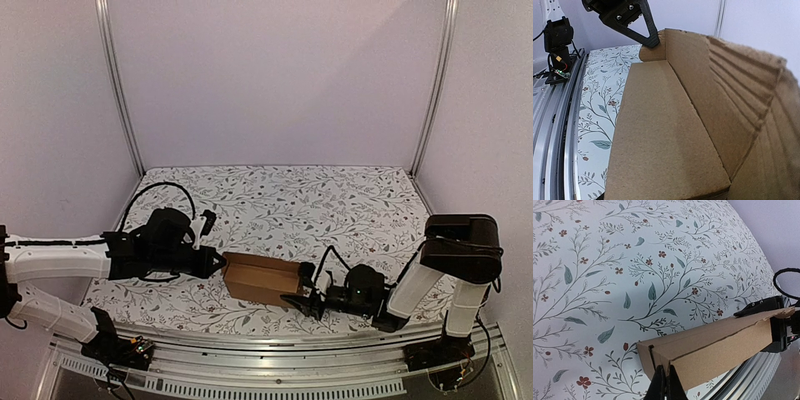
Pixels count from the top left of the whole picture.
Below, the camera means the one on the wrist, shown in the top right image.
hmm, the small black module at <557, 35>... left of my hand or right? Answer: left
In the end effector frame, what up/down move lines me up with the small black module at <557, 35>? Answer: up: 127 millimeters
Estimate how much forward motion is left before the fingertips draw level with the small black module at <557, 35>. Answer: 256 millimeters
